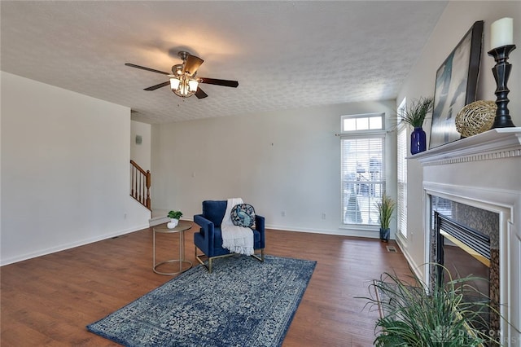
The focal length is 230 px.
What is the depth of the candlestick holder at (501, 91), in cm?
110.1
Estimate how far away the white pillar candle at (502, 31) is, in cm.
108.3
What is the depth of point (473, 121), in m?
1.228
